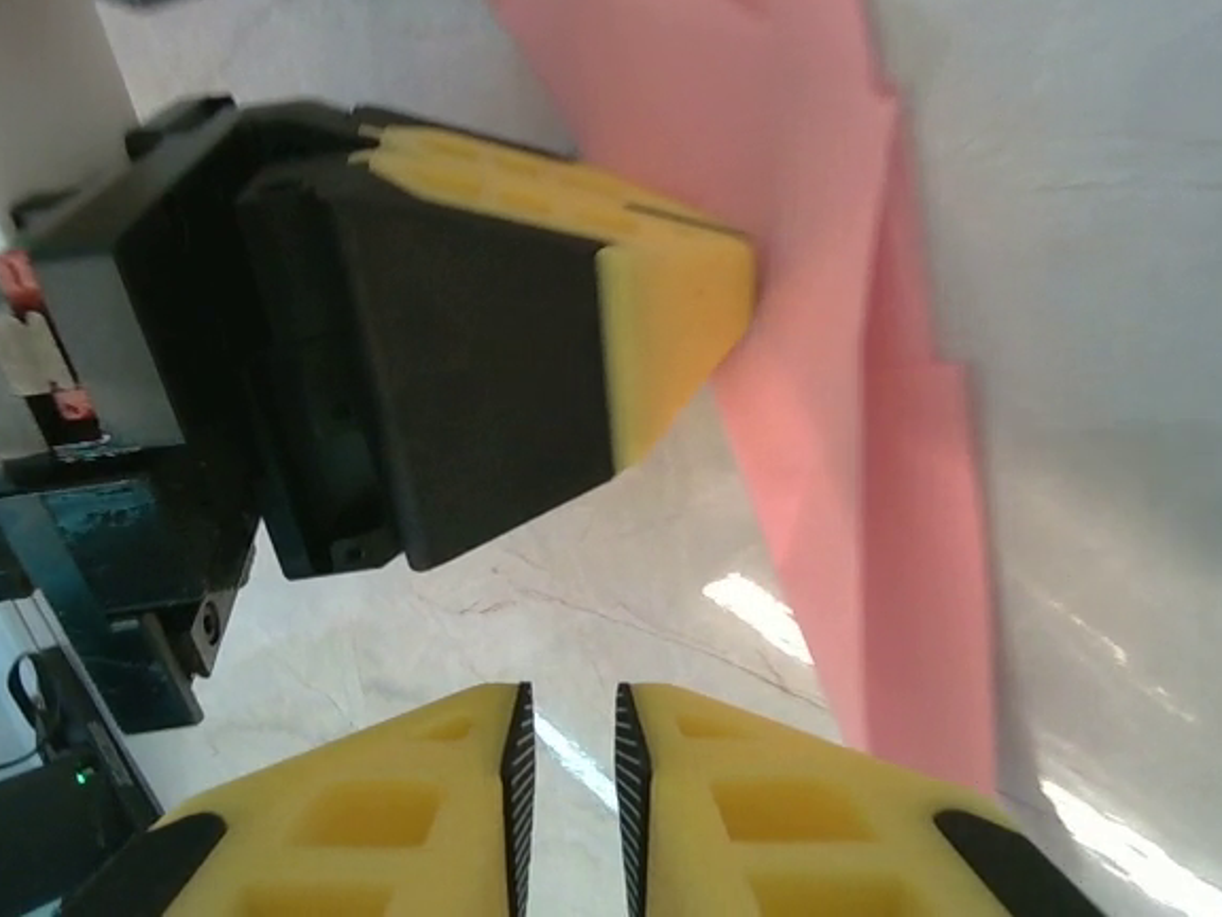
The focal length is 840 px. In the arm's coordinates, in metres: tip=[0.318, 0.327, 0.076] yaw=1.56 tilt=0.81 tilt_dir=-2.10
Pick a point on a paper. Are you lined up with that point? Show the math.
Paper: pixel (694, 37)
Spot straight below the gripper: (833, 589)
Gap right in the picture: about -0.025 m
Gap up in the picture: about 0.096 m
Picture right, in the arm's axes = (cos(yaw), sin(yaw)) = (cos(1.56), sin(1.56)) = (0.011, 1.000)
Picture up, in the arm's axes = (-sin(yaw), cos(yaw)) = (-1.000, 0.011)
Move = gap right * picture right + gap up * picture up = -0.025 * (0.011, 1.000) + 0.096 * (-1.000, 0.011) = (-0.096, -0.024) m
Target = tip + move = (0.318, 0.327) + (-0.096, -0.024) = (0.222, 0.303) m
Length of the move = sqrt((-0.096)^2 + (-0.024)^2) = 0.099 m
Lined up (within 0.02 m)? 0.099 >= 0.02, so no
